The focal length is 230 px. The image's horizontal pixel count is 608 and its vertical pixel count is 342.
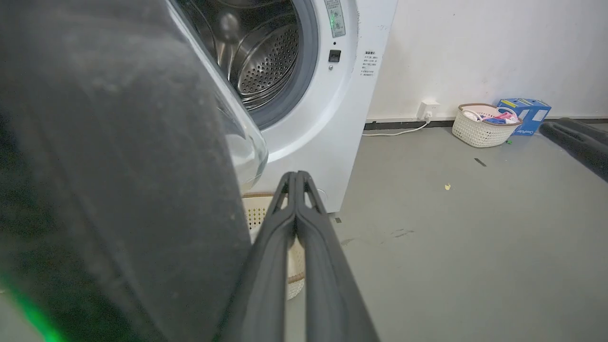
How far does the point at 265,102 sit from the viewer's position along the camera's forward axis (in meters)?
0.515

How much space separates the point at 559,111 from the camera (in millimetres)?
1496

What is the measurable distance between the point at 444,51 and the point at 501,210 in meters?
0.739

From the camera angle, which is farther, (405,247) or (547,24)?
(547,24)

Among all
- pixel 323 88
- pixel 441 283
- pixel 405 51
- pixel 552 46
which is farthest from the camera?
pixel 552 46

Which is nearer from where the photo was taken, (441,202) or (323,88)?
(323,88)

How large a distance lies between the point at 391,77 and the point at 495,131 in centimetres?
60.8

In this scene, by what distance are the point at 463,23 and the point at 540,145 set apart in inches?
32.93

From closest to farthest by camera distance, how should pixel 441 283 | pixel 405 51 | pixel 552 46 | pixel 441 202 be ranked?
pixel 441 283 < pixel 441 202 < pixel 405 51 < pixel 552 46

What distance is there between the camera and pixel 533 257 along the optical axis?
675 millimetres

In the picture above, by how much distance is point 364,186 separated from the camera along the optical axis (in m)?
0.883

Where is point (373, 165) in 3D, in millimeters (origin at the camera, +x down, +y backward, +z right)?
(4, -991, 303)

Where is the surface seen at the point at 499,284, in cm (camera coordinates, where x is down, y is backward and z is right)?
(32.8, -60.4, 53.8)

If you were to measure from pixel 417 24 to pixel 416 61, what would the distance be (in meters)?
0.157

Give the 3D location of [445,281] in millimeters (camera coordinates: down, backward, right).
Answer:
(313, -606, 383)

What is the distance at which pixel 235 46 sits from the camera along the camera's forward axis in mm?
725

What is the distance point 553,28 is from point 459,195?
1093 mm

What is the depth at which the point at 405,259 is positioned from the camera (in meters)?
0.650

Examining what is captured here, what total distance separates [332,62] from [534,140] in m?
1.509

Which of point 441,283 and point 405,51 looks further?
point 405,51

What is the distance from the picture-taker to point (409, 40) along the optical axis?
98.9 centimetres

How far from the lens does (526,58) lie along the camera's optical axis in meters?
1.178

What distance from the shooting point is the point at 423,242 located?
2.304ft
